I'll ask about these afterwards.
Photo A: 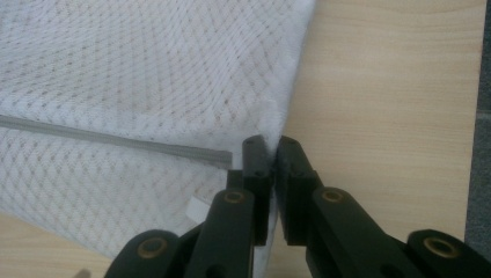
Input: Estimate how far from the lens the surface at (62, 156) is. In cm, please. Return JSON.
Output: {"answer_cm": 16.4}
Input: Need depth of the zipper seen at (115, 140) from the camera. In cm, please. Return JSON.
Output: {"answer_cm": 16.2}
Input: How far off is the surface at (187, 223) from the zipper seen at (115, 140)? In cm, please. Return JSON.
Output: {"answer_cm": 7.1}
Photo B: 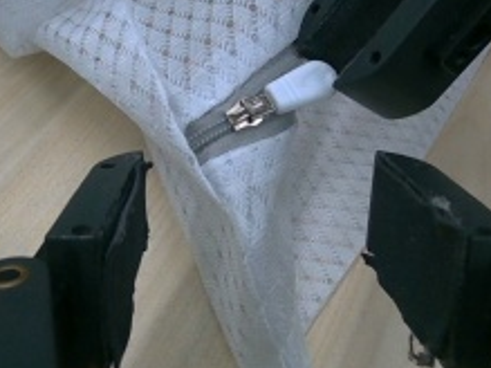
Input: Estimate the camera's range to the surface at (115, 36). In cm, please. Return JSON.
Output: {"answer_cm": 13.1}
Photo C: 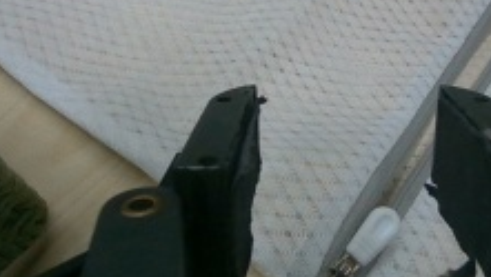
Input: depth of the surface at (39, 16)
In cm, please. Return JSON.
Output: {"answer_cm": 22.5}
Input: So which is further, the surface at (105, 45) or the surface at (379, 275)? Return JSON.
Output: {"answer": "surface at (105, 45)"}
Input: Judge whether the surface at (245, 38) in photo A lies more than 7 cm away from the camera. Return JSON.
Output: {"answer": true}
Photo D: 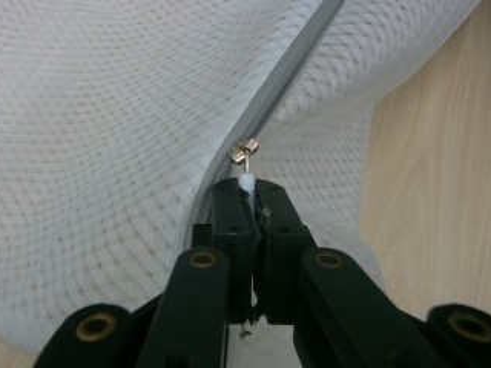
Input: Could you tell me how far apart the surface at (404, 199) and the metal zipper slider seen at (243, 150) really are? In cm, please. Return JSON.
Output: {"answer_cm": 12.6}
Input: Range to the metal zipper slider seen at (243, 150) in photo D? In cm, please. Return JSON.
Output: {"answer_cm": 13.2}
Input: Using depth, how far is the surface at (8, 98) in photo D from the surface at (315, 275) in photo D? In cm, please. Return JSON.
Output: {"answer_cm": 21.1}
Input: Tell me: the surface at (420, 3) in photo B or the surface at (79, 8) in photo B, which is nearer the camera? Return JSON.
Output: {"answer": "surface at (420, 3) in photo B"}
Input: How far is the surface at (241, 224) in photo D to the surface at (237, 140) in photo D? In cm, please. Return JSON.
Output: {"answer_cm": 5.5}
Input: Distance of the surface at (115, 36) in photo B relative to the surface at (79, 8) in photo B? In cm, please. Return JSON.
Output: {"answer_cm": 3.0}
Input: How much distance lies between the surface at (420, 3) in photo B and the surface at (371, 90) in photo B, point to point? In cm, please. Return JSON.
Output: {"answer_cm": 2.2}
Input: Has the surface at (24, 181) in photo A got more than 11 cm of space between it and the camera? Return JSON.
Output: {"answer": true}
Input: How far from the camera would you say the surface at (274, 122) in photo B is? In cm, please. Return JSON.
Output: {"answer_cm": 12.0}
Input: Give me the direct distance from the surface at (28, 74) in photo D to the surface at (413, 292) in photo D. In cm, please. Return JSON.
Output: {"answer_cm": 26.2}
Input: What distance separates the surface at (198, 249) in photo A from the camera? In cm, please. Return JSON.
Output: {"answer_cm": 5.3}
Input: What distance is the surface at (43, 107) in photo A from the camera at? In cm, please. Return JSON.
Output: {"answer_cm": 16.2}
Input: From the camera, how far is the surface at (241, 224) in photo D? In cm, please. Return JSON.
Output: {"answer_cm": 8.4}
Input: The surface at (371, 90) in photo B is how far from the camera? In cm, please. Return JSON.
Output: {"answer_cm": 11.5}
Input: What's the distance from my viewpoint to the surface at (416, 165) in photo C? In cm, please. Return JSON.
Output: {"answer_cm": 18.0}
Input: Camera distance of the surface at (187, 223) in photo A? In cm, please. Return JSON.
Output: {"answer_cm": 15.7}
